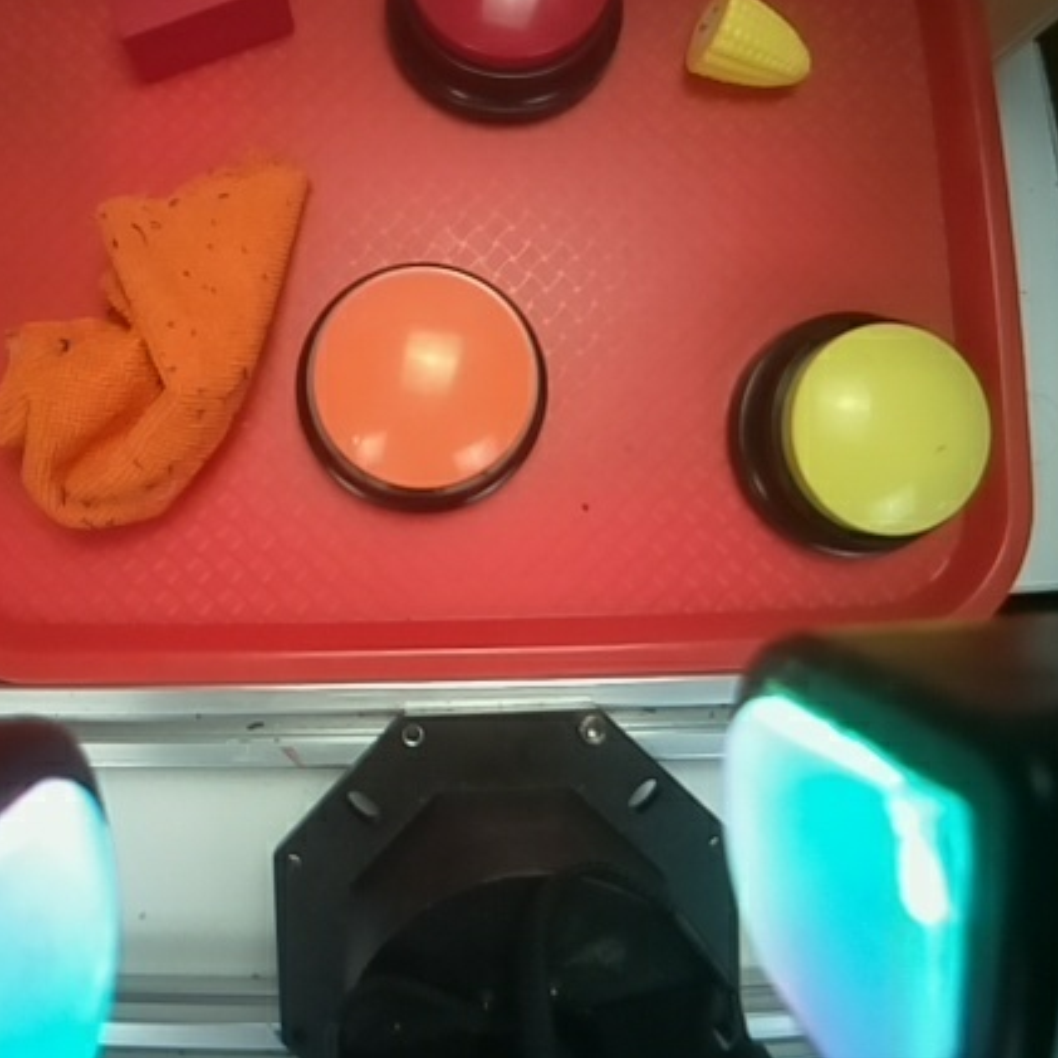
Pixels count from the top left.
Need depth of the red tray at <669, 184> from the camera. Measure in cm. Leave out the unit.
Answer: 30.9
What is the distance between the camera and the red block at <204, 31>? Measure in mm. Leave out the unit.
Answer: 294
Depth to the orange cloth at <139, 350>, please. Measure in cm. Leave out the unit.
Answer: 27.9
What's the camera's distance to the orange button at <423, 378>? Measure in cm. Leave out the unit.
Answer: 26.6
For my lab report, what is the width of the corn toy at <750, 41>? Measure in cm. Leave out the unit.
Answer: 3.1
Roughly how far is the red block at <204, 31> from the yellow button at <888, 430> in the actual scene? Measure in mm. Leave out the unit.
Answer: 274
